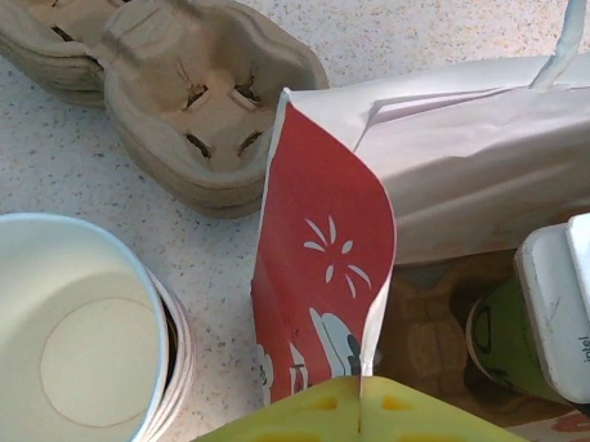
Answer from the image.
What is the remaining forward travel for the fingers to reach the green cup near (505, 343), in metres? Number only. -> 0.133
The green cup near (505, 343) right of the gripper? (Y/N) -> Y
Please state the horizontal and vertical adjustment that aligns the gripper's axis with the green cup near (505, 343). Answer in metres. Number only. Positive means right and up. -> [0.074, -0.100]
